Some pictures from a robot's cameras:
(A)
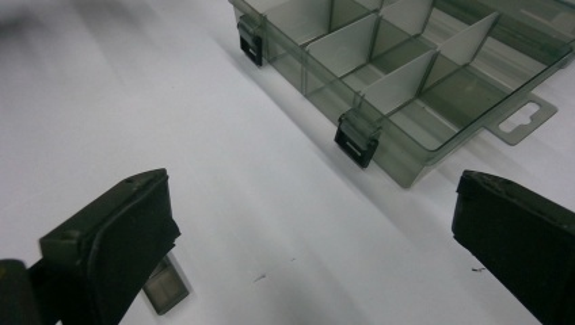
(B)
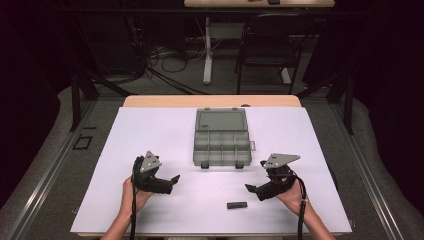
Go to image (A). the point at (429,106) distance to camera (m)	0.204
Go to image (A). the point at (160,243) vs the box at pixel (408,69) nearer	point at (160,243)
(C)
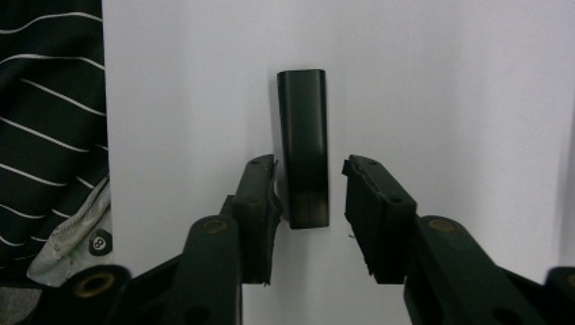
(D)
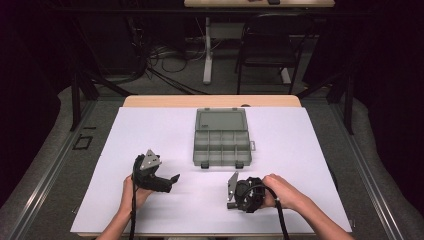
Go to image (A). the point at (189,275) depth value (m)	0.151
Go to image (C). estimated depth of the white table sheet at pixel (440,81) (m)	0.122
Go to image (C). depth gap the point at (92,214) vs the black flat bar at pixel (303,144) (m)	0.084
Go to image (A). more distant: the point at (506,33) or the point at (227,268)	point at (506,33)
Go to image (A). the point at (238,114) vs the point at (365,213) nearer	point at (365,213)
